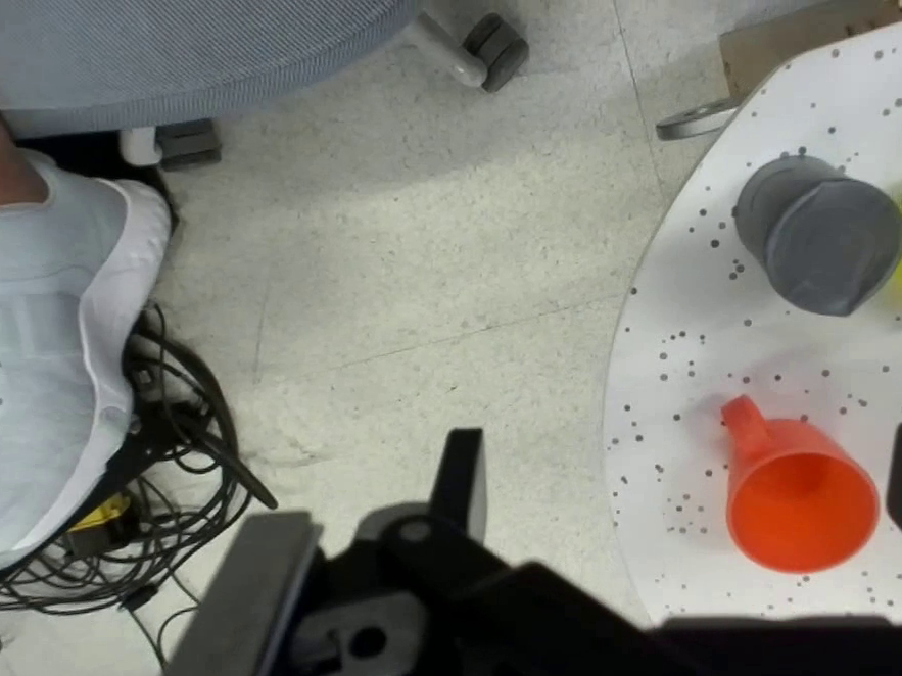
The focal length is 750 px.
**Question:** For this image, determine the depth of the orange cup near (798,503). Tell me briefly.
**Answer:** Looks like 294mm.

